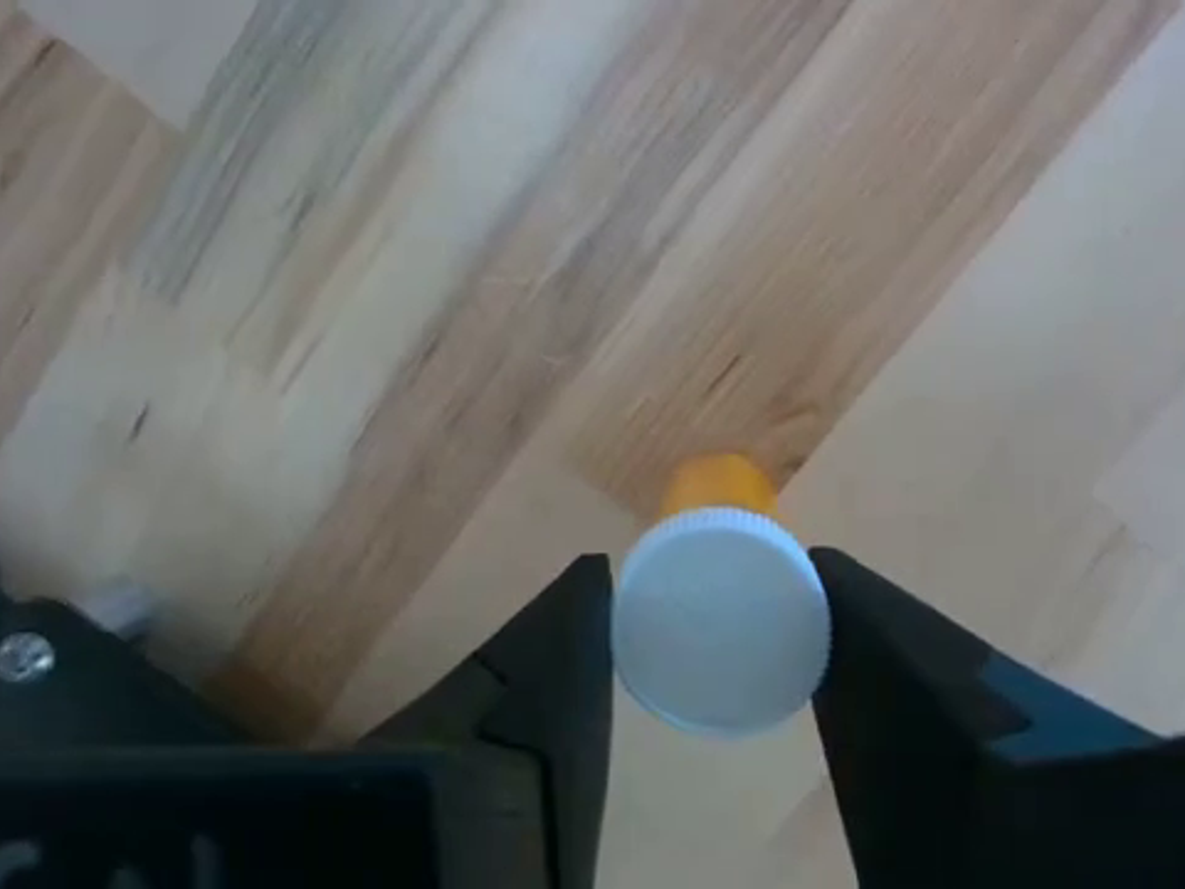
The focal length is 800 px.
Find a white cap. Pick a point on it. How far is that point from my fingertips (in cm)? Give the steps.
Where the fingertips would meet: at (702, 592), depth ≈ 11.0 cm
White cap: at (722, 603), depth ≈ 8.9 cm
Ahead = object depth - fingertip depth = 8.9 - 11.0 = -2.1 cm
Right of the fingertips ≈ 0.0 cm
Down from the fingertips ≈ -0.2 cm
Total distance = sqrt(ahead^2 + right^2 + down^2) = sqrt((-2.1)^2 + 0.0^2 + (-0.2)^2) = 2.1 cm
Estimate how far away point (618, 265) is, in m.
0.15
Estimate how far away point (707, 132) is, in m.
0.14
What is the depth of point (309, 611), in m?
0.16
